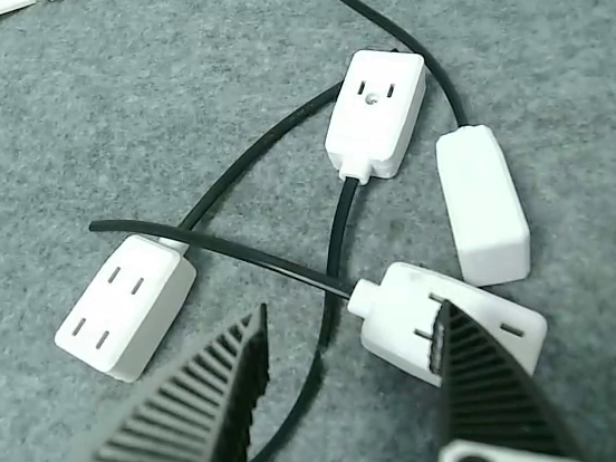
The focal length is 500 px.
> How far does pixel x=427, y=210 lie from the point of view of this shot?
about 192 millimetres
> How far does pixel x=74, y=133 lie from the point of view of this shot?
about 257 millimetres
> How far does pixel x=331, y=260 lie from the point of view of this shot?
about 185 millimetres
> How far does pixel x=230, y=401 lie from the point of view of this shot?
about 89 millimetres
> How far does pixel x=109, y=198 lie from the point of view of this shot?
about 232 millimetres
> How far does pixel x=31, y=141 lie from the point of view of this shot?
about 262 millimetres
